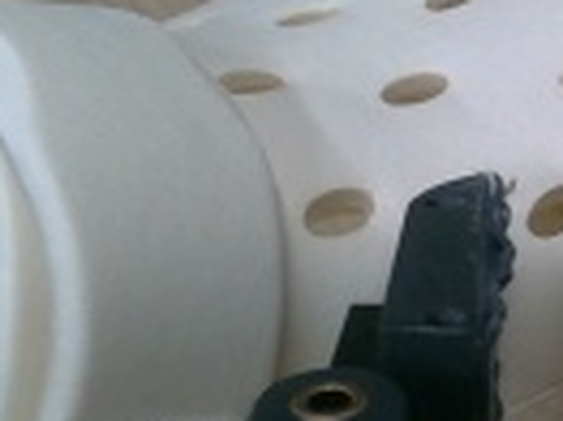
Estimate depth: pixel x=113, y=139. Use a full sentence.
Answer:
Seen from the camera, pixel x=113, y=139 lies at a depth of 0.105 meters.
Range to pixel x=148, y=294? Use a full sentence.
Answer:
Relative to the camera, pixel x=148, y=294 sits at a depth of 0.100 meters.
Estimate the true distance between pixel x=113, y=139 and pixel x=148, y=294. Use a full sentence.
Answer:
The estimated distance from pixel x=148, y=294 to pixel x=113, y=139 is 0.017 meters.
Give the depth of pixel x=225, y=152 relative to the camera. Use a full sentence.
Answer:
Pixel x=225, y=152 lies at roughly 0.092 meters from the camera.
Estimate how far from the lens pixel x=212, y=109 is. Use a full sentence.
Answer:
From the viewpoint of this photo, pixel x=212, y=109 is 0.093 meters away.
